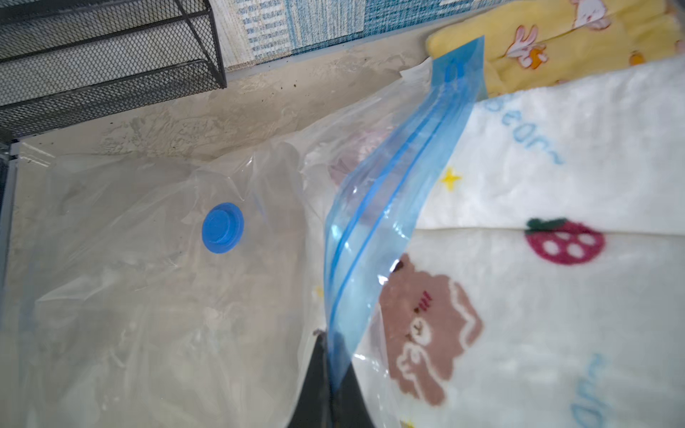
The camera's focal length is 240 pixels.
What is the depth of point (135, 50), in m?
0.323
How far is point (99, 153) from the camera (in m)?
0.359
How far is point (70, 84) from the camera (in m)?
0.337
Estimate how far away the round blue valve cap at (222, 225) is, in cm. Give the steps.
Physical span ≈ 6.2 cm
Opposite edges: (219, 253), (226, 203)
Span in pixels = √((226 - 219)² + (253 - 203)²) = 50 px
Depth = focal length · physical span / span in pixels = 240 · 6.2 / 50 = 29.8 cm
